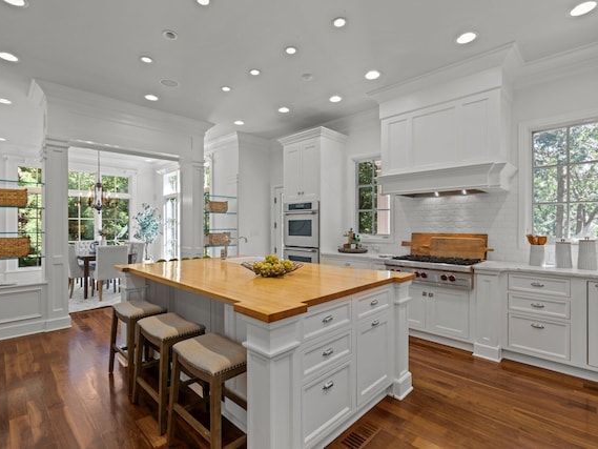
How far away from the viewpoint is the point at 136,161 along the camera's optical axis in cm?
834

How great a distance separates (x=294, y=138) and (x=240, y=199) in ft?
5.59

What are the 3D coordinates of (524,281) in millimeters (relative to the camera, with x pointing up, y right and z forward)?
(-532, 2114, 3096)

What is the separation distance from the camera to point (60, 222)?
3.92m

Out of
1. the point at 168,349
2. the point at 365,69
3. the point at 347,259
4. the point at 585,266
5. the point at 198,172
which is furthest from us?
the point at 198,172

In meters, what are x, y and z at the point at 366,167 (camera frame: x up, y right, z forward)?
(0.88, 1.04, 5.04)

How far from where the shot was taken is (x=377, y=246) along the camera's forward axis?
4.76 meters

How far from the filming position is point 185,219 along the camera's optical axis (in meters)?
5.22

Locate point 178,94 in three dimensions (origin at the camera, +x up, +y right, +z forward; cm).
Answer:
(172, -160, 417)

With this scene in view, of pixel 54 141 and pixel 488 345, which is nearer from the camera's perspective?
pixel 488 345

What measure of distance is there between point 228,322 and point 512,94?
12.7ft

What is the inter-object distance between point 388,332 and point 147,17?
315 cm

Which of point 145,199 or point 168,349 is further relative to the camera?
point 145,199

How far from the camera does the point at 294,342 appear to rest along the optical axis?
1543mm

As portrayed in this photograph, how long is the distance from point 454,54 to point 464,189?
136cm

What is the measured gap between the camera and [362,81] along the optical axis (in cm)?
387

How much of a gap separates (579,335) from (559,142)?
6.52 feet

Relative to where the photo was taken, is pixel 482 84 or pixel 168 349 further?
pixel 482 84

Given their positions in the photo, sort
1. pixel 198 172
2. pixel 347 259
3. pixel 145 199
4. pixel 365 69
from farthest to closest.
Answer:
pixel 145 199 > pixel 198 172 > pixel 347 259 > pixel 365 69

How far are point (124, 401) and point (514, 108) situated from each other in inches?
185

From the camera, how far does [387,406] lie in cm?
229

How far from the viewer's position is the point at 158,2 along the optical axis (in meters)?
2.44

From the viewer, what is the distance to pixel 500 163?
10.6ft
